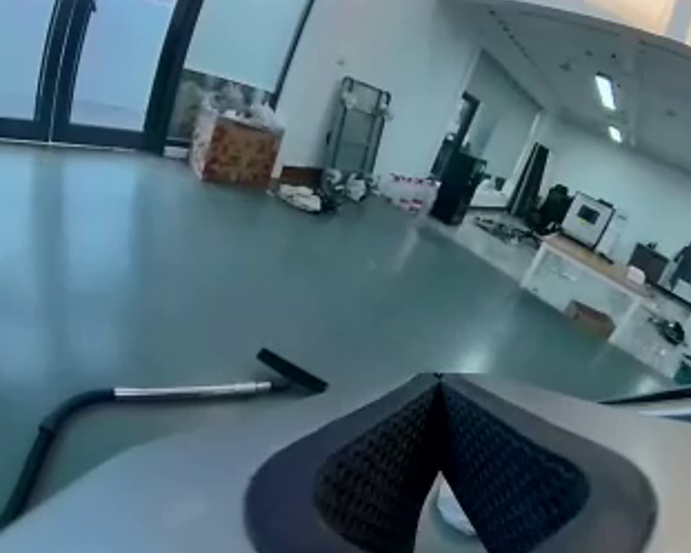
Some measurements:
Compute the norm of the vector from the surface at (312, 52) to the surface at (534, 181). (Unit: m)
About 5.19 m, straight-line.
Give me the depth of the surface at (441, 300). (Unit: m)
2.04 m from the camera.
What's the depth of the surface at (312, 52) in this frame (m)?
That's 2.51 m.
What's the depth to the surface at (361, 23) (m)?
About 2.53 m from the camera.
